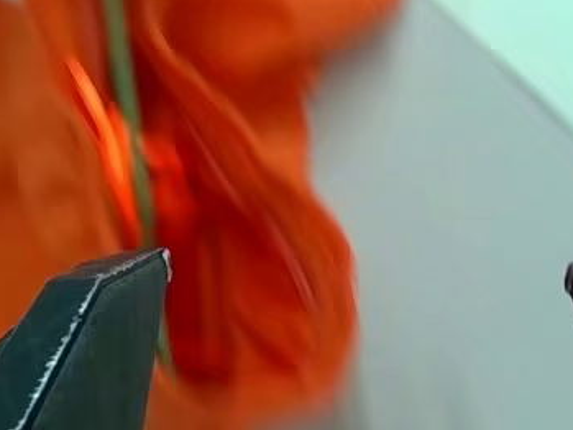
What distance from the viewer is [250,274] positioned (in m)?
0.227

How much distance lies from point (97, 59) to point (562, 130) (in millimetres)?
199

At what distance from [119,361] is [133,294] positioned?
0.036ft

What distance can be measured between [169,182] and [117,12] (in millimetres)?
61

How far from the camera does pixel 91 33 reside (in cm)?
22.4

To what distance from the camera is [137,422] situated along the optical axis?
8.6 cm

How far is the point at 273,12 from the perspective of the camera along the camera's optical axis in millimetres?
271

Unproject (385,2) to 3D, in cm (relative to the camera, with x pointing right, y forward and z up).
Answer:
(4.8, 31.0, 10.2)

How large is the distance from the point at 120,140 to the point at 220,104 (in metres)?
0.036

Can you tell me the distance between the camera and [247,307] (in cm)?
22.6

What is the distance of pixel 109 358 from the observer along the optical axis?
0.075 metres

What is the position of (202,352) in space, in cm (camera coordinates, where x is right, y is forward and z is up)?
(-2.8, 22.4, -4.7)

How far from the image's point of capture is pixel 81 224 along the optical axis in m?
0.219

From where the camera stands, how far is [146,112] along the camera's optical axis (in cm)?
23.1

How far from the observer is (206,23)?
256 millimetres

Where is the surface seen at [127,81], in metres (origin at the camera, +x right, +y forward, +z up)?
(-0.054, 0.225, 0.046)
